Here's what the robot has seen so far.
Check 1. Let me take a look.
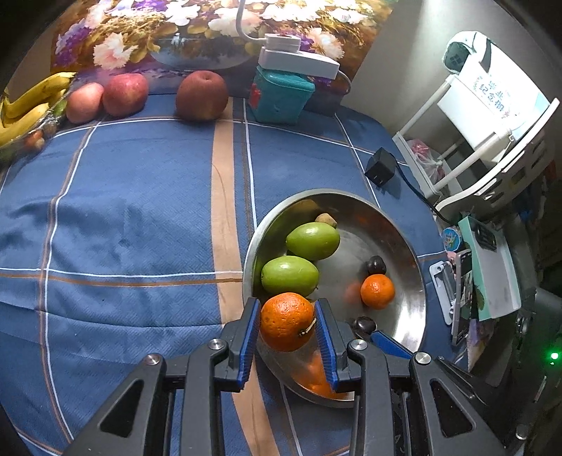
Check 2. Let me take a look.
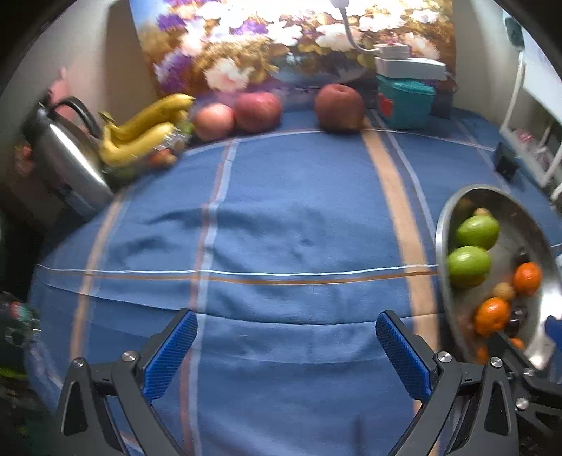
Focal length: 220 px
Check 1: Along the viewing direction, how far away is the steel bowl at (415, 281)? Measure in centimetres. Roughly 25.2cm
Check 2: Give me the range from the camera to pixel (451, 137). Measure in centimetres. Roughly 26.4cm
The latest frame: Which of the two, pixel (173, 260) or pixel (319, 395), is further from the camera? Pixel (173, 260)
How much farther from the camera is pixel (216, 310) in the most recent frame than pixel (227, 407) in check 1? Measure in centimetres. 4.5cm
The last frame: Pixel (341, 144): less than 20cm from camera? No
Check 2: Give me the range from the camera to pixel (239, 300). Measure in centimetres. Roughly 19.2cm
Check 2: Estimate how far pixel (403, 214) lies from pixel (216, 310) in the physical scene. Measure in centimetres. Roughly 21.3cm
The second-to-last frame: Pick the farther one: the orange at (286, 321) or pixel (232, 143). Pixel (232, 143)
